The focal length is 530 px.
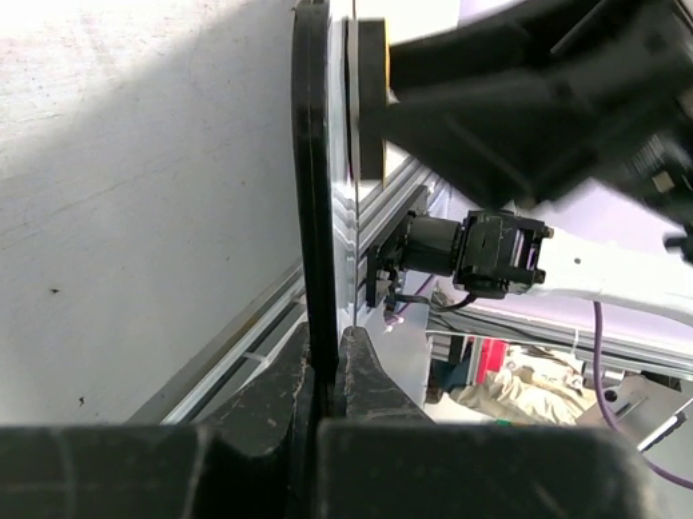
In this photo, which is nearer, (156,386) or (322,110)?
(322,110)

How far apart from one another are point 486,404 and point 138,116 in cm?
180.4

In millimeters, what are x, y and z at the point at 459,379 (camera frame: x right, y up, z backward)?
(394, -417, -1797)

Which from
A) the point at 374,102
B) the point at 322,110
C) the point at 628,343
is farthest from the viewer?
the point at 628,343

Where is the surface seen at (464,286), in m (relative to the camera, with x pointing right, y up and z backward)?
(0.121, -0.028, -0.537)

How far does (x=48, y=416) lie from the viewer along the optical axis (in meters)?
0.173

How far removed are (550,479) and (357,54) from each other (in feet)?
0.660

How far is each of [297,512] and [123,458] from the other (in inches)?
2.38

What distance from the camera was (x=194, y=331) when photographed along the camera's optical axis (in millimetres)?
246

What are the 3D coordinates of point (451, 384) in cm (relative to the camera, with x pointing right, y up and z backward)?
(37.1, -44.1, -182.0)

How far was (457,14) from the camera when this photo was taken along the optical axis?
0.678 m

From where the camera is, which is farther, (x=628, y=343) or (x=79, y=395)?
(x=628, y=343)

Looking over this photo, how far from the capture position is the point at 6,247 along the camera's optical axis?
14.9 cm

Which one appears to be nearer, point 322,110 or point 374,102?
point 322,110

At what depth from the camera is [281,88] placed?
28.3 cm

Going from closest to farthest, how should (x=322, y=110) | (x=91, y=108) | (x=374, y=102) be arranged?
(x=322, y=110), (x=91, y=108), (x=374, y=102)

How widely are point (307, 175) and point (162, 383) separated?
6.80 inches

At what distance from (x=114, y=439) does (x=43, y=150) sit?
148mm

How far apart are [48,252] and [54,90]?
4.9cm

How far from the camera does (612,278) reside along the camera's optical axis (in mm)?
499

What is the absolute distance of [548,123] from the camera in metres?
0.218

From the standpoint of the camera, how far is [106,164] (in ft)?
0.586

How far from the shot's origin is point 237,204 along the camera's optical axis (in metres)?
0.262
